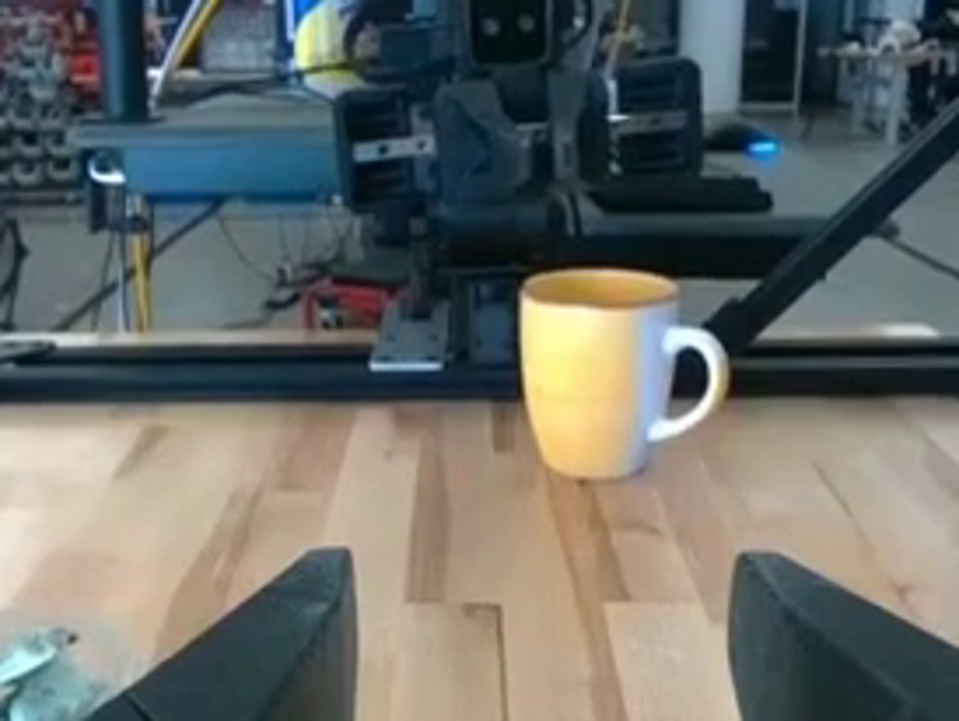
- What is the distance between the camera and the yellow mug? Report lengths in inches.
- 19.0 in.
